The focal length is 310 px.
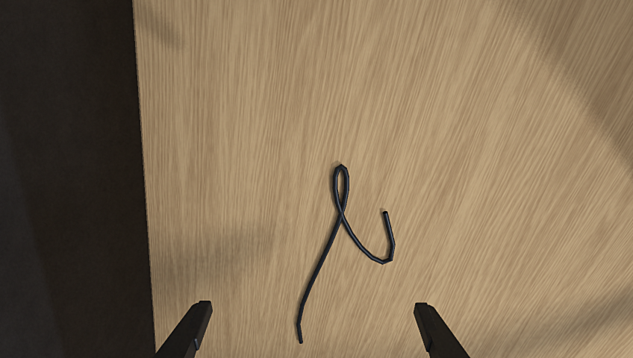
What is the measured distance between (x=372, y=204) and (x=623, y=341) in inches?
12.85

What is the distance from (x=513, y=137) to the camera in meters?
0.236

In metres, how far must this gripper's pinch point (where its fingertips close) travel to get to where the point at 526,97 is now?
0.207

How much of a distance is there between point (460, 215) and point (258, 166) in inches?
6.82

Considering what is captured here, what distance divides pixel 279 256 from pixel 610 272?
30.8cm

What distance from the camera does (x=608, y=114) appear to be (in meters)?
0.229

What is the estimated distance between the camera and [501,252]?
28.2cm

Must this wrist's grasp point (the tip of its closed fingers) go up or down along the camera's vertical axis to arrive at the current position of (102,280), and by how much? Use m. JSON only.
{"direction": "down", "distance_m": 0.210}

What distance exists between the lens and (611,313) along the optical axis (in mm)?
316

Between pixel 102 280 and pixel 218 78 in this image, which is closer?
pixel 218 78

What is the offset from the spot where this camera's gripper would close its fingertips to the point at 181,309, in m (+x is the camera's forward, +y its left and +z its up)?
(0.166, 0.131, -0.070)

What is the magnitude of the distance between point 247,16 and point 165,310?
27.9 cm

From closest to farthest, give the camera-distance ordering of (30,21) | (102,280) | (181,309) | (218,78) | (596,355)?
(218,78) < (181,309) < (596,355) < (30,21) < (102,280)

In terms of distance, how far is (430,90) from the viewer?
22.1cm

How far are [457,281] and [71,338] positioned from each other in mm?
881

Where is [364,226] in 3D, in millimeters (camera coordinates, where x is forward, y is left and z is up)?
(269, -41, -41)

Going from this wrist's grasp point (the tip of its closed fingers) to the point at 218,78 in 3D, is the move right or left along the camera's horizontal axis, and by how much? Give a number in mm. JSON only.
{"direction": "left", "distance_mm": 66}

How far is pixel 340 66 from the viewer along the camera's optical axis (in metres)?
0.214

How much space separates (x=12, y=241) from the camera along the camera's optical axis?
0.536 meters

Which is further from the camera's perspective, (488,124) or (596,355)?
(596,355)

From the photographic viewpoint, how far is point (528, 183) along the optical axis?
0.830 feet

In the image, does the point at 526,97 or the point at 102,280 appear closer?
the point at 526,97

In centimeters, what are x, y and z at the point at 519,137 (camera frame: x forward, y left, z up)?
(23.6, -15.2, 3.1)

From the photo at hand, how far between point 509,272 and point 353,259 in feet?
0.482

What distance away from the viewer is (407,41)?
208 millimetres

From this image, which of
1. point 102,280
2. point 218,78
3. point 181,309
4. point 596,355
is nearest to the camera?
point 218,78

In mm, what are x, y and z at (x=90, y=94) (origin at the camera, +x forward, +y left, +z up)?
(676, 486, 182)
